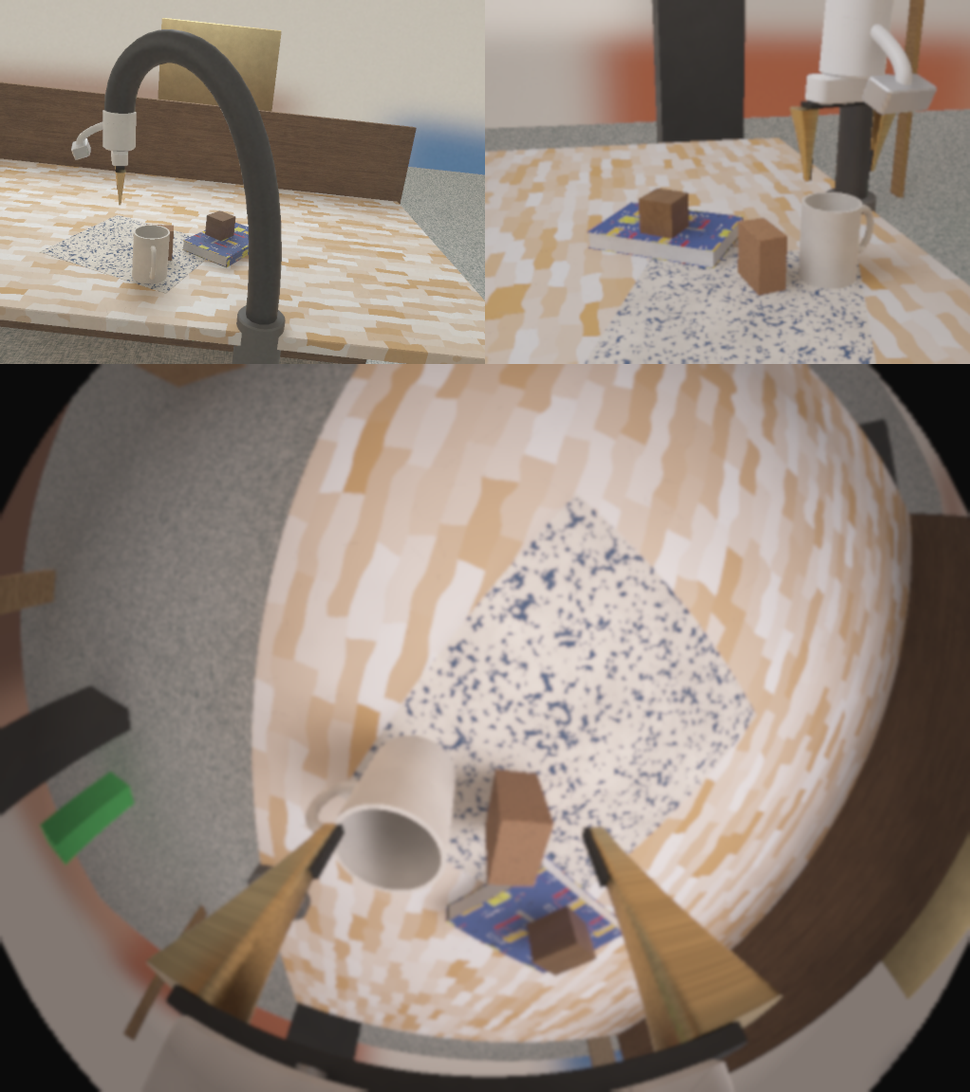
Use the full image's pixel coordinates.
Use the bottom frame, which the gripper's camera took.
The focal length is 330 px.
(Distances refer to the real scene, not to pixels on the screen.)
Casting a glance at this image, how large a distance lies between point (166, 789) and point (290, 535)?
184.6 centimetres

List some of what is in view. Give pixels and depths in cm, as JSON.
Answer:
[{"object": "book", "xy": [524, 906], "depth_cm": 31.2}, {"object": "cube", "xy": [560, 941], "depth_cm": 27.8}, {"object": "box", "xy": [516, 829], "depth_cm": 21.3}, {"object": "mug", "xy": [390, 837], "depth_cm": 24.6}]

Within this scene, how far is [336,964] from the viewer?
1.348 feet

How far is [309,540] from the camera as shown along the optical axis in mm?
208

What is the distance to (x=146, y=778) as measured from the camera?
3.621 ft

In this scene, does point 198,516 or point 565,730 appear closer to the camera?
point 565,730

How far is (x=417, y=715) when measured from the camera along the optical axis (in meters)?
0.262

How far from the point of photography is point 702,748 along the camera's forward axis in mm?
279

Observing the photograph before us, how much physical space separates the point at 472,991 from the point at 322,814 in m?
0.414

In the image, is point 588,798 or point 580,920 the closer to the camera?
point 588,798

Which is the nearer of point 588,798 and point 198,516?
point 588,798

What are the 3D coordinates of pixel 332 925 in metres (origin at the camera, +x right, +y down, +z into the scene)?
(-0.213, 0.277, 0.367)

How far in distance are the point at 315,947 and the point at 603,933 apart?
0.432 m

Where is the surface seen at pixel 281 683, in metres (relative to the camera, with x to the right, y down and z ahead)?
(-0.179, -0.039, 0.249)

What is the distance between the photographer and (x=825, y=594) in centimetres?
21.7

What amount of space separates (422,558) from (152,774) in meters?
1.973

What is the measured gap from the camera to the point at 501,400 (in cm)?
16.9

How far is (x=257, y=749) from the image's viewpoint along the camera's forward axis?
0.270m
